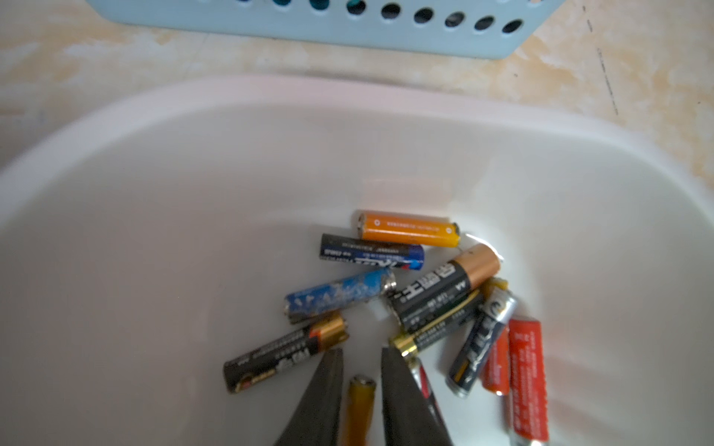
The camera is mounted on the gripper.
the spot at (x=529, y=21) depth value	11.3 cm
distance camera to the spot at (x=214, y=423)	9.1 cm
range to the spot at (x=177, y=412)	8.9 cm
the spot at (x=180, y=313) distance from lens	9.4 cm
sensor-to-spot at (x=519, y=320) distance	10.5 cm
